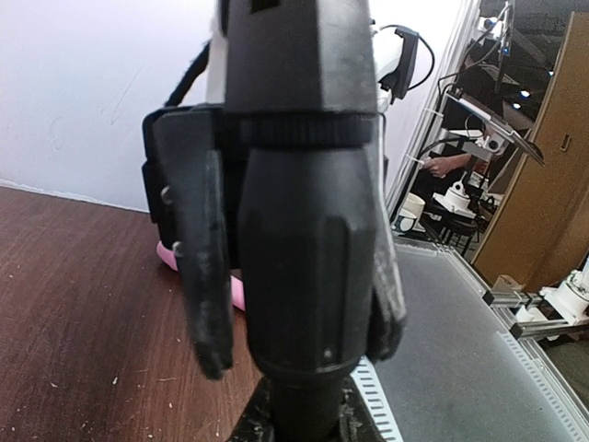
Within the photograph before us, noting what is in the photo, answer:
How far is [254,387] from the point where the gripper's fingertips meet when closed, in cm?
25.4

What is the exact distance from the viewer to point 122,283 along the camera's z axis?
1.237 feet

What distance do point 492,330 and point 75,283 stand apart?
2.401 ft

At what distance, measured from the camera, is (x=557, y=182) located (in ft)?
6.608

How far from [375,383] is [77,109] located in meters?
0.713

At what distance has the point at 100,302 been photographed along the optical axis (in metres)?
0.333

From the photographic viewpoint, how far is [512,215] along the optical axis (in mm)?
2389

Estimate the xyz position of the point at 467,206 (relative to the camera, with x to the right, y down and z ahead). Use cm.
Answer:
(69.9, -10.1, 118.2)

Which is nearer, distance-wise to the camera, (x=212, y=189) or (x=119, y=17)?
(x=212, y=189)

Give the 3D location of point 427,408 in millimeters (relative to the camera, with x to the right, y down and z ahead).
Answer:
(161, 229, 333)

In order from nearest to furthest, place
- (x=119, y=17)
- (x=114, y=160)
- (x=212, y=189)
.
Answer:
(x=212, y=189)
(x=119, y=17)
(x=114, y=160)

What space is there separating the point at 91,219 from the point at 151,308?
24.9cm

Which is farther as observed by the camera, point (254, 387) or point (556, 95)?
point (556, 95)

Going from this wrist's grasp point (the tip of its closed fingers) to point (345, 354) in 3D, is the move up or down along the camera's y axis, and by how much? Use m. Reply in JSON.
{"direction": "up", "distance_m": 0.028}

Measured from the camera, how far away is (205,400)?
277mm

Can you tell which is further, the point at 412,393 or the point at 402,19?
the point at 402,19

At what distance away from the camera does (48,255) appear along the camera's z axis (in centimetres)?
35.9

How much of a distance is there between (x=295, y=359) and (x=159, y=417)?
277 mm

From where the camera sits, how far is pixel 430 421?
12.40 inches

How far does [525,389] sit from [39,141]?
106.6 cm

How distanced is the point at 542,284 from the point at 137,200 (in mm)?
2965

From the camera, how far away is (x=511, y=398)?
36.8cm

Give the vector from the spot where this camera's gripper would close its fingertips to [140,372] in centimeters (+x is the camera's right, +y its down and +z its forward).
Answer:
(-17.4, 9.8, 18.3)

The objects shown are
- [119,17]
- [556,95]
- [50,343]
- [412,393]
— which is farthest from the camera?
[556,95]

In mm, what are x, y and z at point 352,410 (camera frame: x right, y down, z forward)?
(13, 48, 73)

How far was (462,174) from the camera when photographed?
121.1 cm

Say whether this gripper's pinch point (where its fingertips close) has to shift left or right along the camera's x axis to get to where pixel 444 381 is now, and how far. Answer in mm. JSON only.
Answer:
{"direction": "right", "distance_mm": 206}
